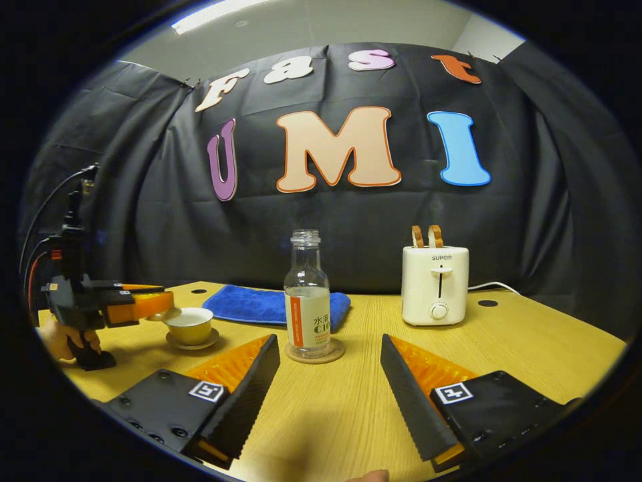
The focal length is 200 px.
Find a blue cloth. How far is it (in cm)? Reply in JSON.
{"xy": [239, 303], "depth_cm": 41.8}
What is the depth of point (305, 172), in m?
0.542
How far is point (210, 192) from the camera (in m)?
0.602
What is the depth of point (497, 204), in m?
0.458
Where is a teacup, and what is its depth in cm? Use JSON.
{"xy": [189, 325], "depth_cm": 21.6}
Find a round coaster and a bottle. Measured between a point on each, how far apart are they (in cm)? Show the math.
Round coaster: at (338, 352), depth ≈ 26.7 cm
Bottle: at (305, 283), depth ≈ 25.5 cm
Gap in the image plane ≈ 12.8 cm
Depth gap = 26.7 - 25.5 = 1.2 cm
Total distance = √(gap in the image plane² + depth gap²) = √(12.8² + 1.2²) = 12.9 cm
